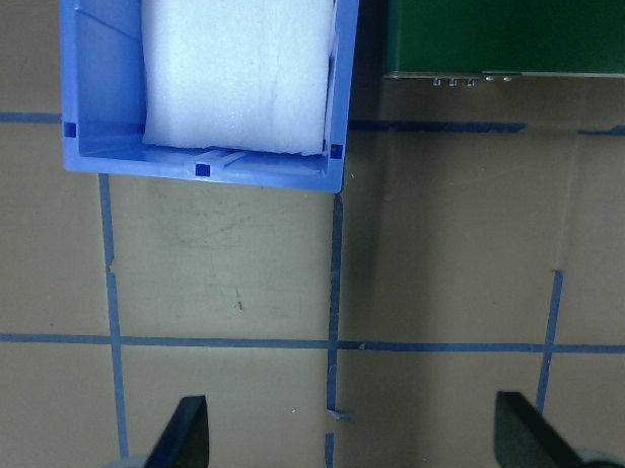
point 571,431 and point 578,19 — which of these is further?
point 571,431

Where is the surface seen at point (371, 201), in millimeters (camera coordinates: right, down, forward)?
(61, -34, 487)

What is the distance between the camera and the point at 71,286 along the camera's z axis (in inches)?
19.93

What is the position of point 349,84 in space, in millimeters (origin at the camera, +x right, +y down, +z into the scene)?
(26, -104, 327)

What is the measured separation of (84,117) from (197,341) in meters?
0.276

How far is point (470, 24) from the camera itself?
0.380 m

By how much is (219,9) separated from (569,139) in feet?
1.180

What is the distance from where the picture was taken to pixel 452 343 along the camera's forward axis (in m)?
0.523

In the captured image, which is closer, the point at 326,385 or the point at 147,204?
the point at 147,204

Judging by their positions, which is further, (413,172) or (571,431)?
(571,431)

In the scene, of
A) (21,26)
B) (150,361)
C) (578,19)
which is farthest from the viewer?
(150,361)

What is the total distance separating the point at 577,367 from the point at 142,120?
21.02 inches

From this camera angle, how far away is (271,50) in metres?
0.420

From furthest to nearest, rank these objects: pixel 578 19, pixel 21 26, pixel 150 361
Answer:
pixel 150 361
pixel 21 26
pixel 578 19

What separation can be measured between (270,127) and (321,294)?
187 mm

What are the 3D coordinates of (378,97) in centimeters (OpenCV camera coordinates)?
(6.5, -13.4, 46.4)

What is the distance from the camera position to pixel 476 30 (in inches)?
14.99

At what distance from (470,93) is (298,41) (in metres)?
0.176

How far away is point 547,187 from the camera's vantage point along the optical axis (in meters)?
0.485

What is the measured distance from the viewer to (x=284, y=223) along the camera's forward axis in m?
0.492

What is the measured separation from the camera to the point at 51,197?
48.4 centimetres

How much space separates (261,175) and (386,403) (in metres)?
0.334

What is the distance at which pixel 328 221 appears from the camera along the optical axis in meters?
0.492
